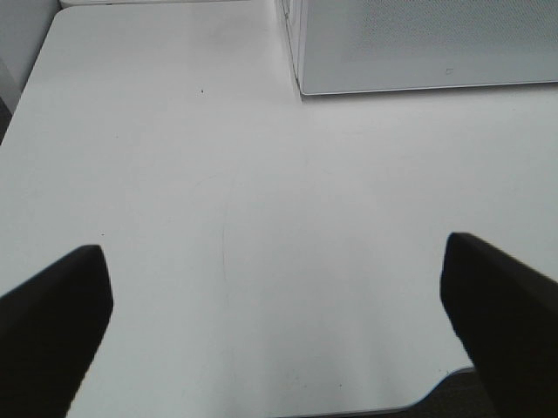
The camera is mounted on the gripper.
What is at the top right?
It is a flat grey panel or box-like object with a straight dark lower edge.
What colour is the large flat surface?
The large flat surface is white.
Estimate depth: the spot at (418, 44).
Approximately 49.5 cm
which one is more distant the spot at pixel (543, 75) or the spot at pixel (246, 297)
The spot at pixel (543, 75)
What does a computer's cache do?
A cache keeps frequently used data close at hand so that it can be accessed faster.
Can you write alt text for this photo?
A robot gripper's two dark fingers frame an empty, pale surface with a grey panel at its far edge.
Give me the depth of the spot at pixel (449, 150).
Approximately 49.7 cm
